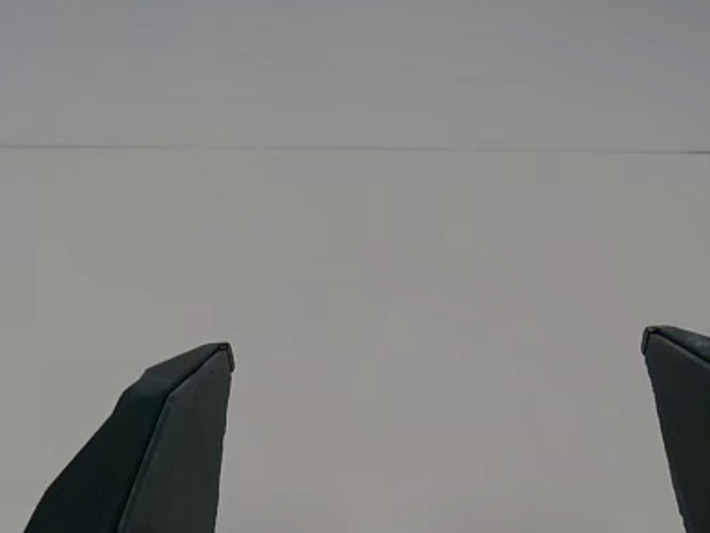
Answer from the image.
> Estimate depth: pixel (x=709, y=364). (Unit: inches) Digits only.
3.9
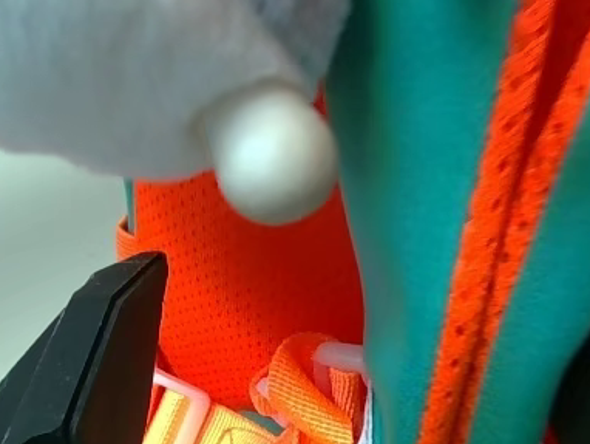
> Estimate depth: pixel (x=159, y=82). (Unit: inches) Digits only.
2.9
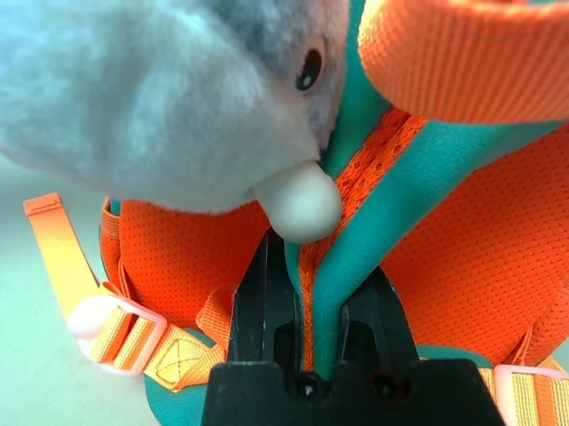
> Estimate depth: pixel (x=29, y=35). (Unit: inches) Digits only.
2.0
